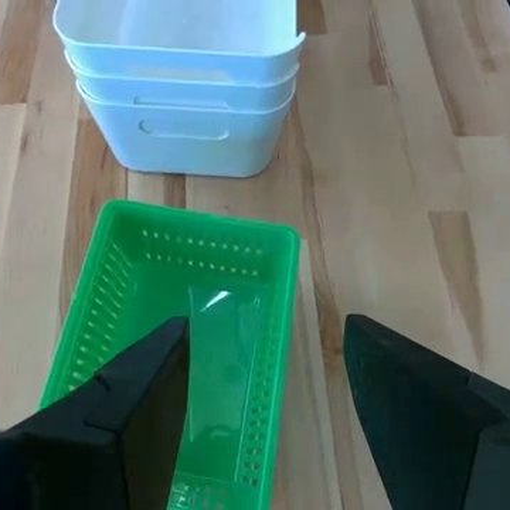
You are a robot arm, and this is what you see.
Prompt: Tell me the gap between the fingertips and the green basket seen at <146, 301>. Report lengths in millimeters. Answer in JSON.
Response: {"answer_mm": 207}

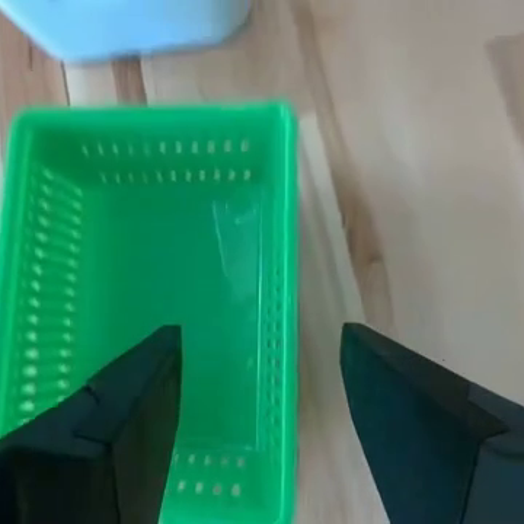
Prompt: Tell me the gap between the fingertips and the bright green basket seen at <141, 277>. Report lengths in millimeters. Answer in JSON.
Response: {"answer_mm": 140}

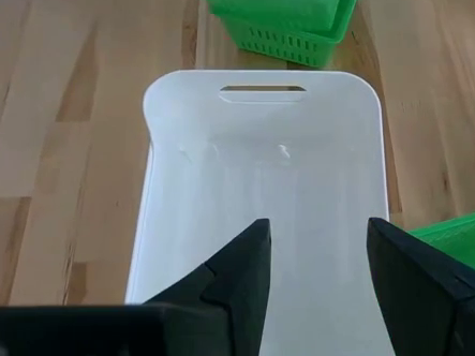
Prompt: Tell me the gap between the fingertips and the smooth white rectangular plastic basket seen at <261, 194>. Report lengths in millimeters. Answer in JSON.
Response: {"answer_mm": 179}

